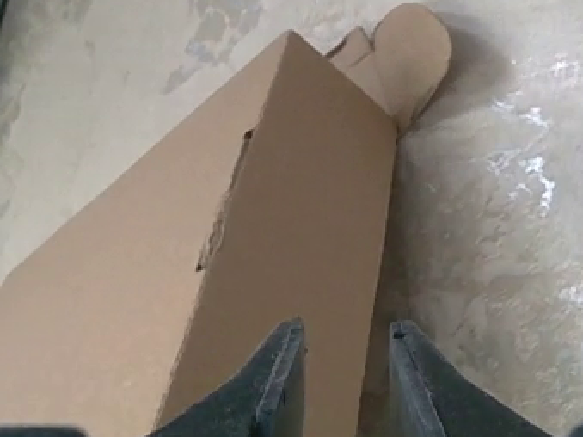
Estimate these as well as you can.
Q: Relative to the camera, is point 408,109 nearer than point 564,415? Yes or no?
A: No.
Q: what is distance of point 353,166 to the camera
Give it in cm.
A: 28
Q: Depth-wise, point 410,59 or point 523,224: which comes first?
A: point 523,224
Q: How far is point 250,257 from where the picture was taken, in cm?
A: 23
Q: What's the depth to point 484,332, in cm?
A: 27
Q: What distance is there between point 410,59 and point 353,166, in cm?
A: 7
